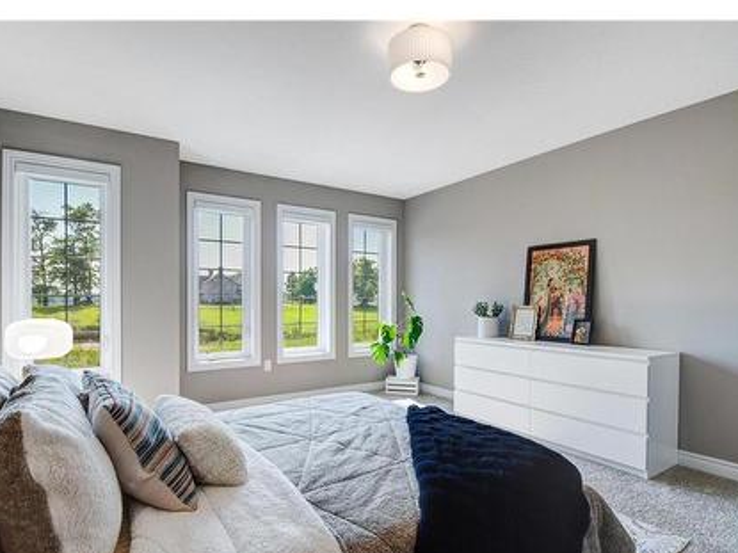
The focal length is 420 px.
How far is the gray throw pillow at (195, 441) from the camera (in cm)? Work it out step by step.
Endpoints: (179, 396), (233, 486)
Actual size ≈ 31.7 cm
Size in the image = √((233 - 179)² + (486 - 396)²) = 105 px
Distance = focal length · actual size / size in the image = 420 · 31.7 / 105 = 126.8 cm
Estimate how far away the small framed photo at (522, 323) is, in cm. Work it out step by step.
Endpoints: (524, 305), (524, 340)
Actual size ≈ 31.5 cm
Size in the image = 340 - 305 = 35 px
Distance = focal length · actual size / size in the image = 420 · 31.5 / 35 = 378.0 cm
